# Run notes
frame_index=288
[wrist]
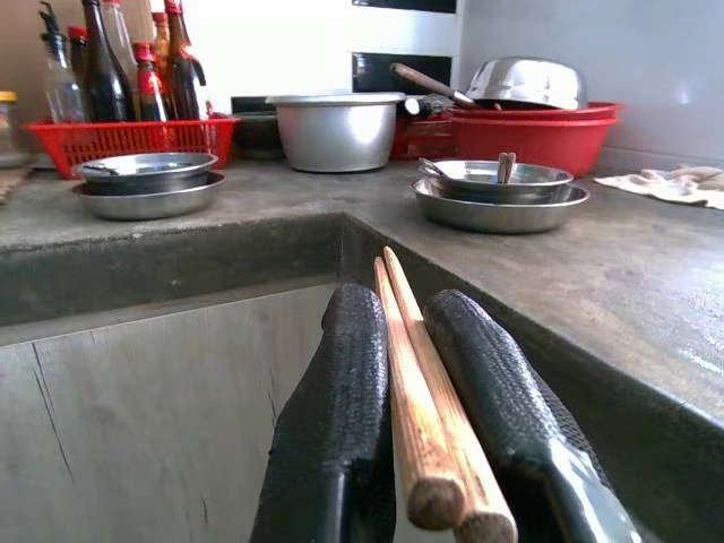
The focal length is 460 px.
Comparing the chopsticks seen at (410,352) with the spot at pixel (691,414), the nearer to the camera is the chopsticks seen at (410,352).
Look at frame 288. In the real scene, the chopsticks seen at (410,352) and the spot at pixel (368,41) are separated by 109 cm, point to point.
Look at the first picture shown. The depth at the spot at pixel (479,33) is 106 cm.
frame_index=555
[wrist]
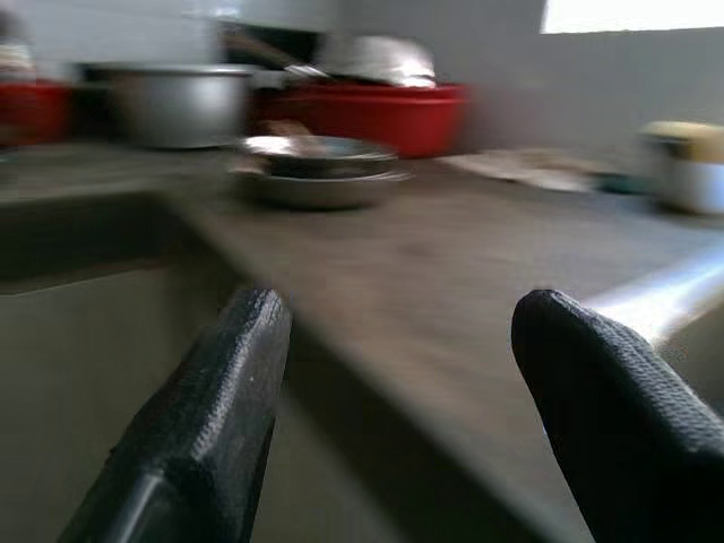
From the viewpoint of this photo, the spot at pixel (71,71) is 86 cm away.
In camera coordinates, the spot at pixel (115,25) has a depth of 89 cm.
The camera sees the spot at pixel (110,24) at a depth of 88 cm.
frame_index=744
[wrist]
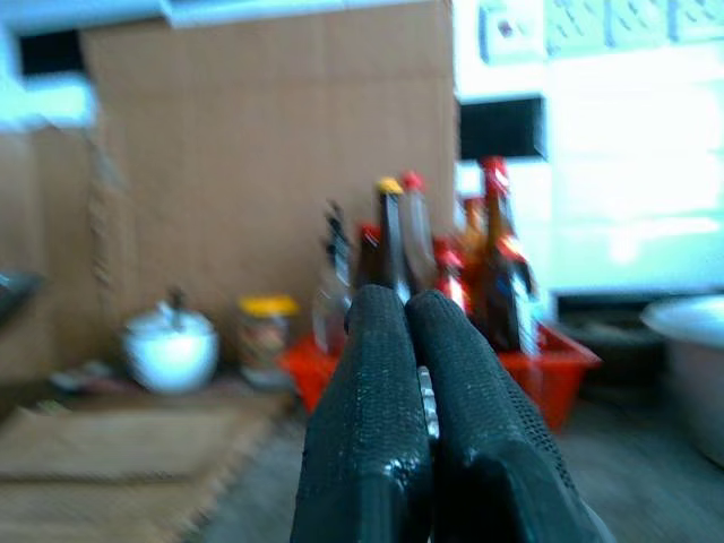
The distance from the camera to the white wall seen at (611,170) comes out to 66 cm.
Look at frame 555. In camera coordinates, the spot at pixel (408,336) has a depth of 23 cm.
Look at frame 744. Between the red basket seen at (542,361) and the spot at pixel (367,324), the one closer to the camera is the spot at pixel (367,324).
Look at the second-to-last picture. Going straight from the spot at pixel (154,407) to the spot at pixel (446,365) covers 16 cm.
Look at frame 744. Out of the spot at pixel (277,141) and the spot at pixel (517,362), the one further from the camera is the spot at pixel (277,141).
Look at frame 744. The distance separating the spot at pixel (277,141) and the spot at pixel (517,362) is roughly 46 cm.
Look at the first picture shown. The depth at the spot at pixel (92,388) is 48 cm.
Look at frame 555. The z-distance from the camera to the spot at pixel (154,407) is 6 cm.
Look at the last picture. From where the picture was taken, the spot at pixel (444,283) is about 49 cm away.
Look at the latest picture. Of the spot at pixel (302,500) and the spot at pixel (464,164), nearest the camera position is the spot at pixel (302,500).
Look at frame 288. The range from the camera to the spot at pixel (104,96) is 72 cm.
